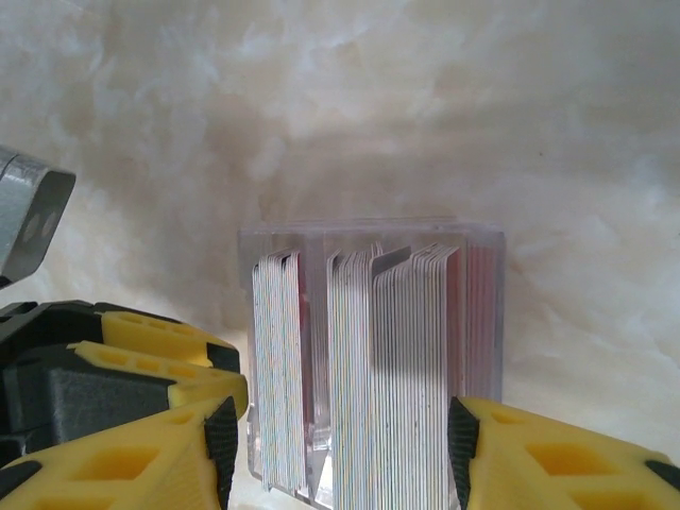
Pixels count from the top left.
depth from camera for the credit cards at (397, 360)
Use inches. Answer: 4.4 inches
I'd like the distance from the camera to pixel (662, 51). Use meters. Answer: 0.137 meters
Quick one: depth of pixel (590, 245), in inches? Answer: 6.0 inches
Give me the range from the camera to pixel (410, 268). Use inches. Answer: 4.2 inches
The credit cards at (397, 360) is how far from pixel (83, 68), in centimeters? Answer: 27.7 centimeters
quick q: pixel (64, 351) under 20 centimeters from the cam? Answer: Yep
